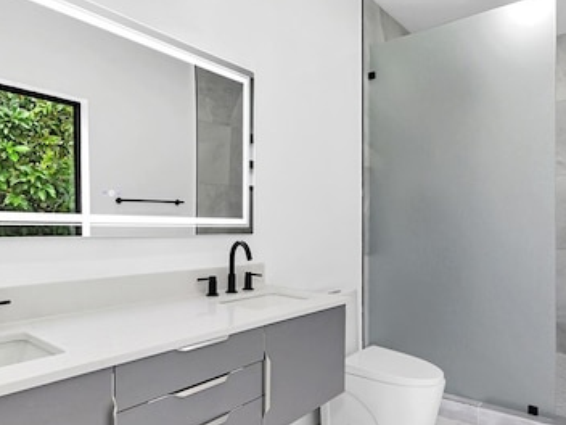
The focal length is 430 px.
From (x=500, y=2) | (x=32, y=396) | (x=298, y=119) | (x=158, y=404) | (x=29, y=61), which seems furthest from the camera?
(x=500, y=2)

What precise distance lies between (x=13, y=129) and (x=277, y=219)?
1.14 metres

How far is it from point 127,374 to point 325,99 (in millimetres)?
1898

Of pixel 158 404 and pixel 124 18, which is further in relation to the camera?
pixel 124 18

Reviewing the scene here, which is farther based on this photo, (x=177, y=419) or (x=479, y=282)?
(x=479, y=282)

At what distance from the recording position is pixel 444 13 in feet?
10.4

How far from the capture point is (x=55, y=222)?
1315 mm

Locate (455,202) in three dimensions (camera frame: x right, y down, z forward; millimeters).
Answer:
(986, -54, 2499)

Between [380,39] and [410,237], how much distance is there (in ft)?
4.53

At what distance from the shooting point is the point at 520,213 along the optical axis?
7.51 feet

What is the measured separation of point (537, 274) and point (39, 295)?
2.24m

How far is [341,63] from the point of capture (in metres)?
2.60

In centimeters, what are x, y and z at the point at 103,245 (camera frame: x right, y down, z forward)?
(-60, 11, 144)

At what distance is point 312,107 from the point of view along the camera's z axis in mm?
2346

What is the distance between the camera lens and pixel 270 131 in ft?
6.74

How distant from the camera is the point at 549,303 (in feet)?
7.19

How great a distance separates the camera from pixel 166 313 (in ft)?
4.47

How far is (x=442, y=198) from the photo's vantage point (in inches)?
100

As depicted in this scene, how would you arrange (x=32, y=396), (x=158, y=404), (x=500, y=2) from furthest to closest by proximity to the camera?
(x=500, y=2) > (x=158, y=404) > (x=32, y=396)

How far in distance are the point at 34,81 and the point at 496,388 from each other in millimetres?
2540

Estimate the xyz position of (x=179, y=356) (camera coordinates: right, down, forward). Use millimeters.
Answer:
(-254, 353, 1042)

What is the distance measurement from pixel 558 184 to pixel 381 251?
1824 mm

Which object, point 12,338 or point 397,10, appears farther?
point 397,10
